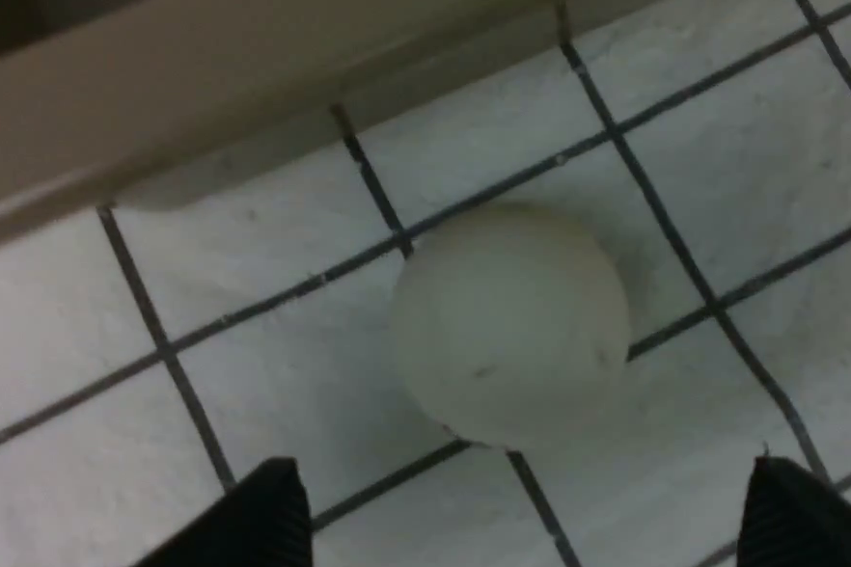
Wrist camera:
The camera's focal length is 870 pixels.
The ball @ <510, 309> — how wide is it in reality? I need it in centimetres. Roughly is fine.
Answer:
My estimate is 4cm.
How far from the camera would you say the ball @ <510, 309> is? I need it in centimetres. Roughly is fine.
Answer:
Looks like 13cm.
